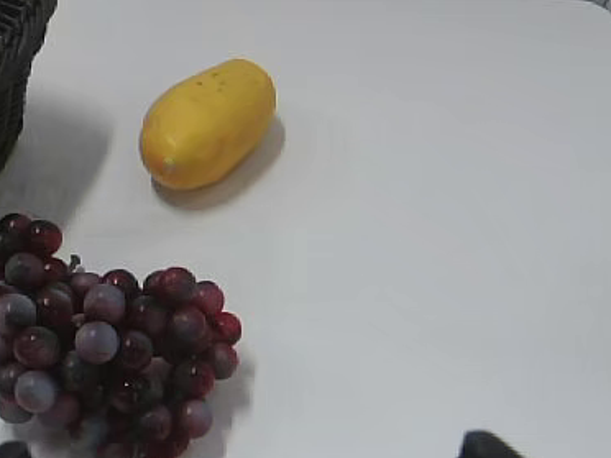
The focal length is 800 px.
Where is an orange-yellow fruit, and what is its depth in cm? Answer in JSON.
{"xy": [206, 123], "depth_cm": 47.4}
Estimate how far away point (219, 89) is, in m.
0.490
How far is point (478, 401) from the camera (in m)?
0.408
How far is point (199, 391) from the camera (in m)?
0.371
